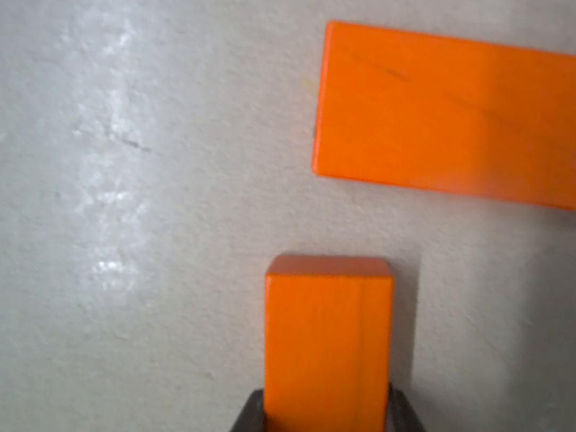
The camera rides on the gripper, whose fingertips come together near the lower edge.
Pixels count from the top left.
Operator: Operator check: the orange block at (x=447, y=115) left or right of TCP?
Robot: Right
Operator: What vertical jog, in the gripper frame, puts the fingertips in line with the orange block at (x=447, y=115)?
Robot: Up 7.2 cm
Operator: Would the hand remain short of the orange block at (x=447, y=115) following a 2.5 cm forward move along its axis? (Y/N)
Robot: N
